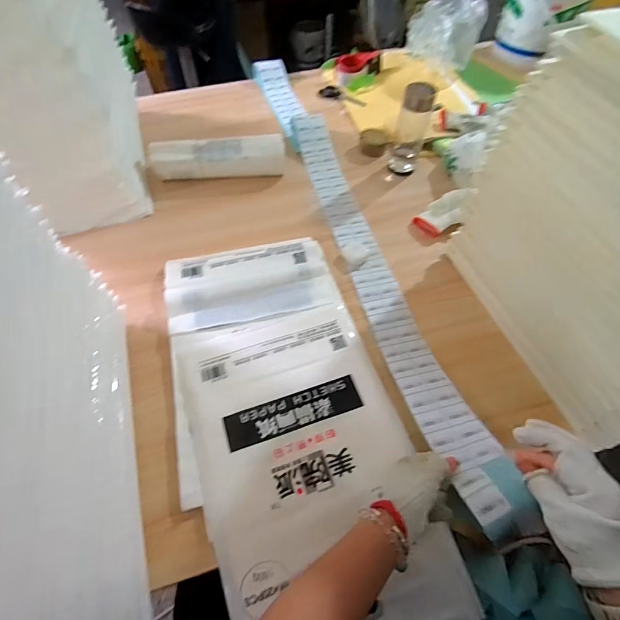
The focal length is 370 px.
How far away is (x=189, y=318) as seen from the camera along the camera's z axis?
62.0cm

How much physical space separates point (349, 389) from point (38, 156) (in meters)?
0.602

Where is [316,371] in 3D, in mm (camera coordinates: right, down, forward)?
(8, 95, 580)

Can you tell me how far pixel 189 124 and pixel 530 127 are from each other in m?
0.949

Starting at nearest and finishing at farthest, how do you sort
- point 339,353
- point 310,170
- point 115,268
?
point 339,353 < point 115,268 < point 310,170

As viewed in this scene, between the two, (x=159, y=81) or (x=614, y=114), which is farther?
(x=159, y=81)

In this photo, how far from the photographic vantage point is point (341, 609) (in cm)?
35.2

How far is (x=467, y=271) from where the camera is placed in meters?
0.710

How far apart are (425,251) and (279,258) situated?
0.301 metres

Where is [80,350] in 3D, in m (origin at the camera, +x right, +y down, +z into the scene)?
(-0.282, 0.049, 0.440)

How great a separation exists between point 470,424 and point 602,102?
1.345ft

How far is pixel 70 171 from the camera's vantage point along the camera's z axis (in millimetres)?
609

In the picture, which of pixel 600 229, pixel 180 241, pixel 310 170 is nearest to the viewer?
pixel 600 229

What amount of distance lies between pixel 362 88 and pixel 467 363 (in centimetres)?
84.8

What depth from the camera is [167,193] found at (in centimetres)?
83.8

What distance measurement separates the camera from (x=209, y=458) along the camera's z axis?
0.510 meters

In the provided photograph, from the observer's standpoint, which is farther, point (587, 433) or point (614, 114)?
point (587, 433)

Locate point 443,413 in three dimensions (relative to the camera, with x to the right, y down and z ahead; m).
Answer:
(0.193, 0.150, 0.551)

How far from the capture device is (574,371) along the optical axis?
541 millimetres

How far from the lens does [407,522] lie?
41.4 centimetres

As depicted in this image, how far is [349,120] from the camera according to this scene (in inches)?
39.09

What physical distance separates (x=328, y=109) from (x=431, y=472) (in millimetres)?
964

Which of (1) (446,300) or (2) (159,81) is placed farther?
(2) (159,81)
